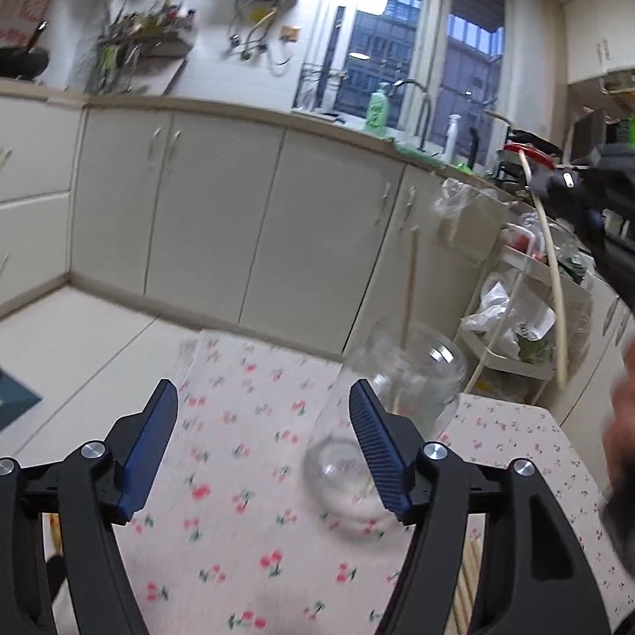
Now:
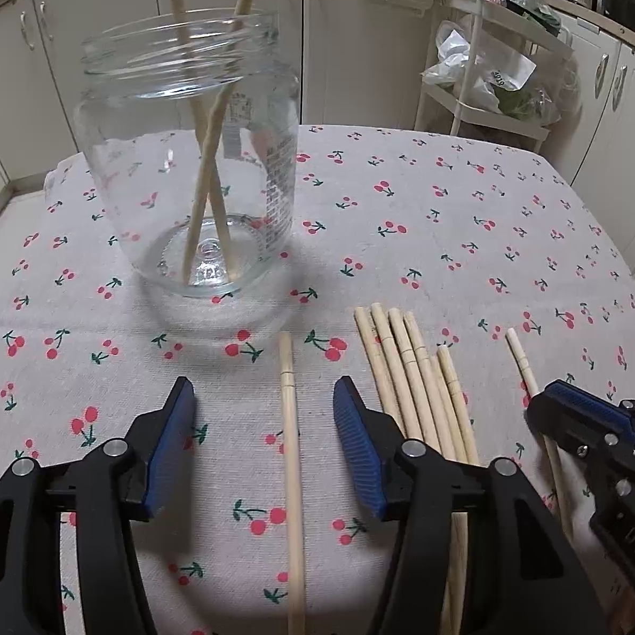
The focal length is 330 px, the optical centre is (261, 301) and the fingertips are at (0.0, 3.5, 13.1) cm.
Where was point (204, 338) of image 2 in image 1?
[351, 520]
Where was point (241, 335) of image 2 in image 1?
[371, 522]
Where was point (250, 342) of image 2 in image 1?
[377, 527]
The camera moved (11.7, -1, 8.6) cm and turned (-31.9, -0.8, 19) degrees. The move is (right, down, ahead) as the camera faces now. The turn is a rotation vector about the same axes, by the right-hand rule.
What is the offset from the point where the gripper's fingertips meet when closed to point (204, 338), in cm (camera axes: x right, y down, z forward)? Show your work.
In image 1: (351, 520)
Lens distortion: too large to triangulate
Estimated depth ≈ 14.1 cm
Right of the camera = (x - centre x) × depth / focal length = (204 - 261) × 14.1 / 330 = -2.4 cm
Down from the camera = (y - centre y) × depth / focal length = (338 - 301) × 14.1 / 330 = 1.6 cm
From the fingertips = (right, down, depth) - fingertips = (-2.4, 1.6, 14.1) - (0.0, 3.5, 13.1) = (-2.4, -1.9, 1.0) cm
If I closed now, would that point be between the fingertips? no
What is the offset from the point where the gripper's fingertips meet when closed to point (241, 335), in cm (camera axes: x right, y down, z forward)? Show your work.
In image 1: (371, 522)
Lens distortion: too large to triangulate
Estimated depth ≈ 14.2 cm
Right of the camera = (x - centre x) × depth / focal length = (241 - 261) × 14.2 / 330 = -0.9 cm
Down from the camera = (y - centre y) × depth / focal length = (335 - 301) × 14.2 / 330 = 1.5 cm
From the fingertips = (right, down, depth) - fingertips = (-0.9, 1.5, 14.2) - (0.0, 3.5, 13.1) = (-0.9, -2.0, 1.1) cm
If I closed now, would that point be between the fingertips? no
